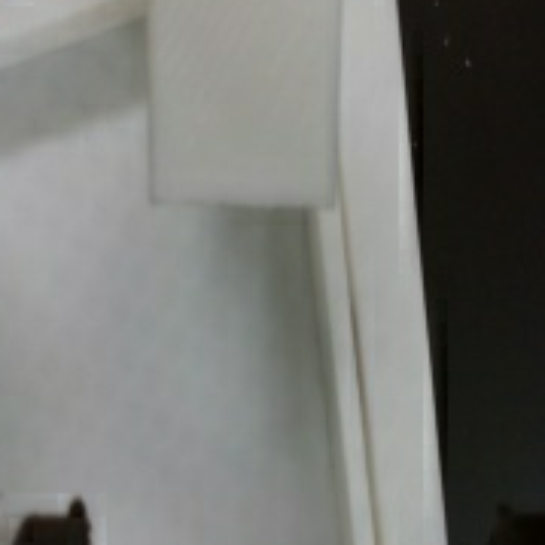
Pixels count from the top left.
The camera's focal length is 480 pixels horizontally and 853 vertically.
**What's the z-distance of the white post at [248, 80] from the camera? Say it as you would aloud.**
Seventy-seven millimetres.

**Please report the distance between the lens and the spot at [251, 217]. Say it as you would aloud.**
One hundred sixty-eight millimetres.

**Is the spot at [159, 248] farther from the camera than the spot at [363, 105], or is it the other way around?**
The spot at [159, 248].

